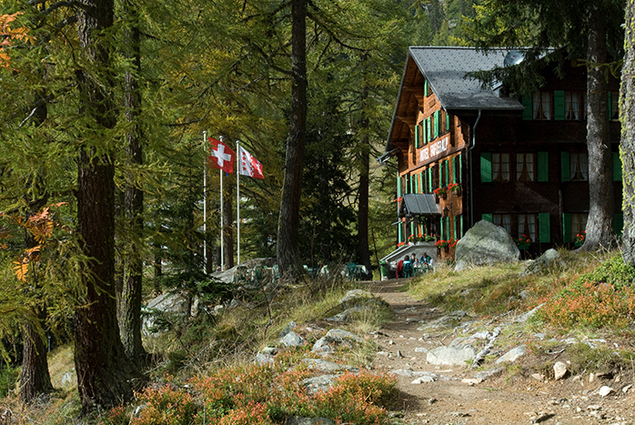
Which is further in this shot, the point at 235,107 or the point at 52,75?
the point at 235,107

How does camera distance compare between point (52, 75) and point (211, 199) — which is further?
point (211, 199)

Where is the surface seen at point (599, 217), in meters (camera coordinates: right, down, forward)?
(7.39, 0.14, 15.28)

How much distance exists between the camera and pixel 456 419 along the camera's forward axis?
5473mm

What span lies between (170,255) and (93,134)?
4226 mm

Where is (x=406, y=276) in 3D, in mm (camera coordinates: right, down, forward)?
(3719, 2670, 24406)

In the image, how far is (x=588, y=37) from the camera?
16328mm

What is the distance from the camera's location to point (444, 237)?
25.1 metres

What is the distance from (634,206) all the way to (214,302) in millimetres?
8365

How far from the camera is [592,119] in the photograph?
15586 millimetres

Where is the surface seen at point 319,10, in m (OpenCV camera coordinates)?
(0.06, -5.48, 15.78)

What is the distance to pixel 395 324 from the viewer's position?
34.3ft

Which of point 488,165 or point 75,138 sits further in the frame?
point 488,165

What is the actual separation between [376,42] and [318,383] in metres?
19.8

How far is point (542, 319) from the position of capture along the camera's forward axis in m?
7.87

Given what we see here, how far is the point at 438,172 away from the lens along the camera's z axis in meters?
26.1

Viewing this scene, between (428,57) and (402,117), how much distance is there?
4417 millimetres

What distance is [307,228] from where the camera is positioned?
28453 mm

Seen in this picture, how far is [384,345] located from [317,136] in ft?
72.4

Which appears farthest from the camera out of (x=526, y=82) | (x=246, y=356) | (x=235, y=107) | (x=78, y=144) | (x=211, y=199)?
(x=211, y=199)

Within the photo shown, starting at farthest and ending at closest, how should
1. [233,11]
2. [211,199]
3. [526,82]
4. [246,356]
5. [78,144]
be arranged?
[211,199] → [526,82] → [233,11] → [246,356] → [78,144]

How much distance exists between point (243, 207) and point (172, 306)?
19.3 meters

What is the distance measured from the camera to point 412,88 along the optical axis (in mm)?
27656
